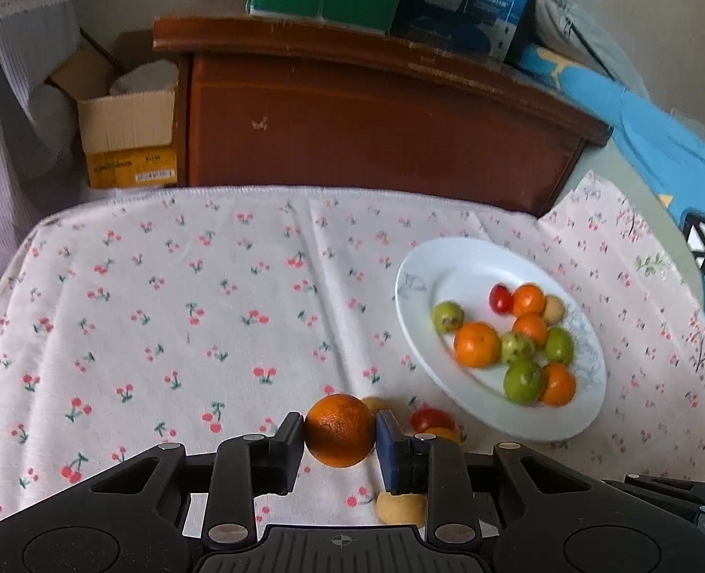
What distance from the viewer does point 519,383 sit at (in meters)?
0.231

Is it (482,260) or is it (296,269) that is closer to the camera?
(296,269)

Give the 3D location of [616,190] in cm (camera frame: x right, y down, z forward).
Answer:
(31.0, -12.2, 37.0)

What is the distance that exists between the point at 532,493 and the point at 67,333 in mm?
263

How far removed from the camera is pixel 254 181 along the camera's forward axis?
1.151ft

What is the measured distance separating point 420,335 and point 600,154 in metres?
0.365

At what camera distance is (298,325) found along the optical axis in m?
0.257

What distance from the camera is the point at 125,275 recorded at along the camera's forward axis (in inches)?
9.78

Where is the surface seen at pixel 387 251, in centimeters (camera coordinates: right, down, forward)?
(3.0, -3.1, 33.6)

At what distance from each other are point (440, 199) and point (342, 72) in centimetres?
18.3

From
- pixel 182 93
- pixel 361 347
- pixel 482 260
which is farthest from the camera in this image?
pixel 482 260

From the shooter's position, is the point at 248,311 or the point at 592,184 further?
the point at 592,184

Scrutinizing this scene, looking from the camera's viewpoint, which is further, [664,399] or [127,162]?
[127,162]

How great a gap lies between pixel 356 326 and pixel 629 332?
0.318m

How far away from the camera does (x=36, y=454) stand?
0.466 ft

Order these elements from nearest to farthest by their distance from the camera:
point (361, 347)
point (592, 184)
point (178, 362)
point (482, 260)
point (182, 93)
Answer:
point (178, 362), point (361, 347), point (182, 93), point (482, 260), point (592, 184)

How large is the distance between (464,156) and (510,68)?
178mm

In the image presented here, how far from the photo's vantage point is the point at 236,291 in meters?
0.265

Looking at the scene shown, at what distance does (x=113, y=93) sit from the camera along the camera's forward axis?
465 mm

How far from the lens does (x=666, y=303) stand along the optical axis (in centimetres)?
30.9

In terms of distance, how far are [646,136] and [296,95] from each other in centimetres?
38.3

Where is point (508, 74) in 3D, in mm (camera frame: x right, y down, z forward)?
(155, -216, 324)

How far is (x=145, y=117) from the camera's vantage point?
377 millimetres
